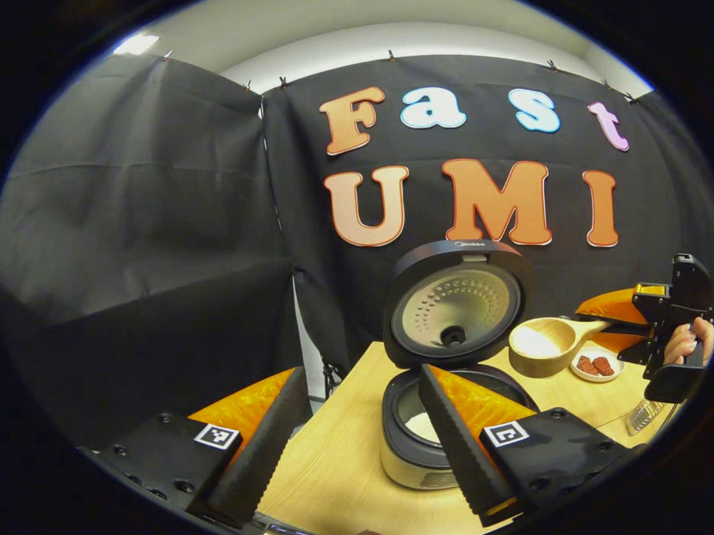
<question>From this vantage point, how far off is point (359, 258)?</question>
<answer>approximately 95.3 cm</answer>
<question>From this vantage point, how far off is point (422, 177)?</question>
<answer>approximately 75.9 cm</answer>
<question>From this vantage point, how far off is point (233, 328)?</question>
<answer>approximately 72.4 cm</answer>
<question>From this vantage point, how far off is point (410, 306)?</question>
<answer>approximately 34.1 cm</answer>
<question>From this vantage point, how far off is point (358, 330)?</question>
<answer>approximately 111.4 cm</answer>
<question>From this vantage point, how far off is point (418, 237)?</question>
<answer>approximately 81.8 cm</answer>
